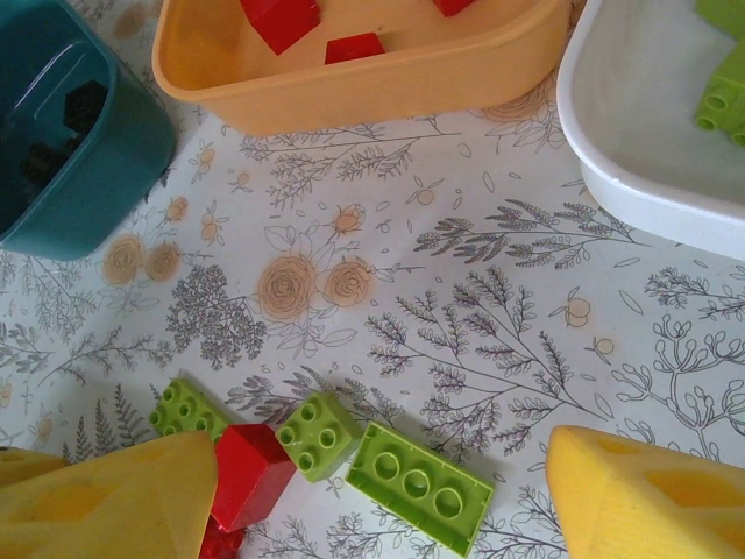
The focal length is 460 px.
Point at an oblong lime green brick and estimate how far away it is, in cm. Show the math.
Location: (412, 482)
Endpoints: (358, 454), (480, 523)
Apparent size = sqrt((480 - 358)^2 + (523 - 454)^2) = 140 px
Physical size ≈ 6.3 cm
Distance = focal length * physical size / apparent size = 460 * 6.3 / 140 = 20.7 cm
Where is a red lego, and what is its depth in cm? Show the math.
Location: (254, 466)
Endpoints: (251, 523), (257, 424)
Apparent size = sqrt((257 - 251)^2 + (523 - 424)^2) = 99 px
Physical size ≈ 4.8 cm
Distance = focal length * physical size / apparent size = 460 * 4.8 / 99 = 22.3 cm
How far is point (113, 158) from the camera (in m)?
0.295
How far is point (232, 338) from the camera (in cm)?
27.9
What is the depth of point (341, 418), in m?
0.224
